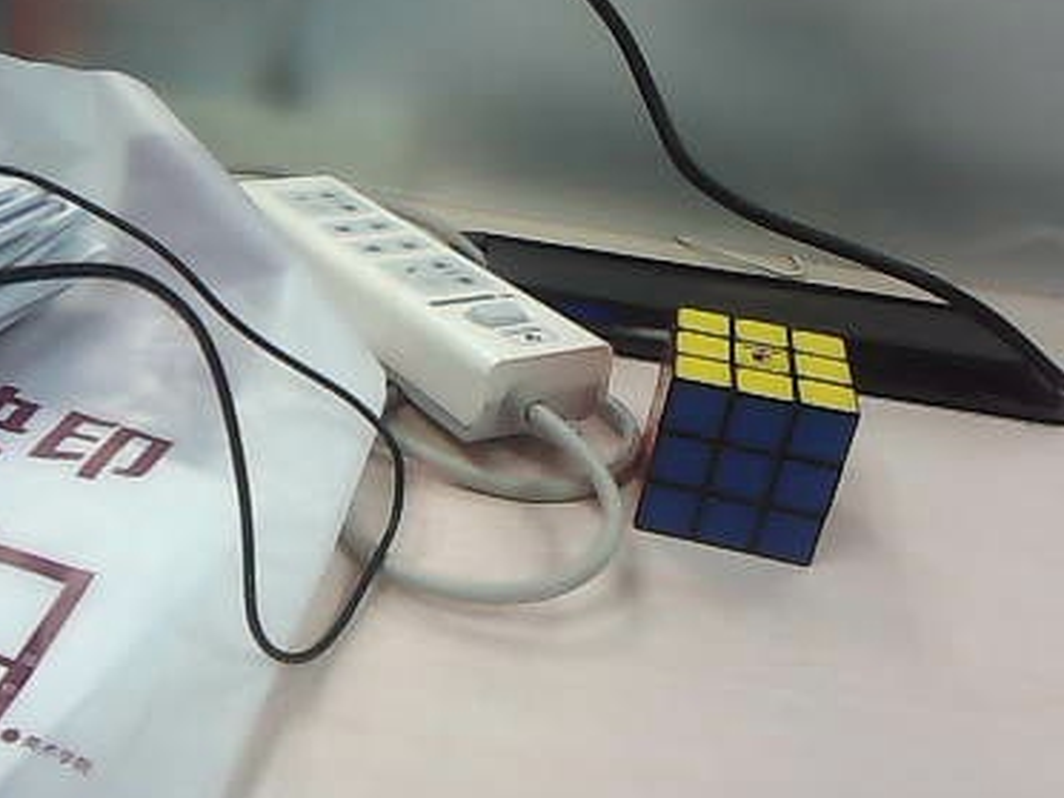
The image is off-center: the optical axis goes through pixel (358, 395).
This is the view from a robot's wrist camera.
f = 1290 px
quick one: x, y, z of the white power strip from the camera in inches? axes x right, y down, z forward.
[1.6, -0.6, 17.1]

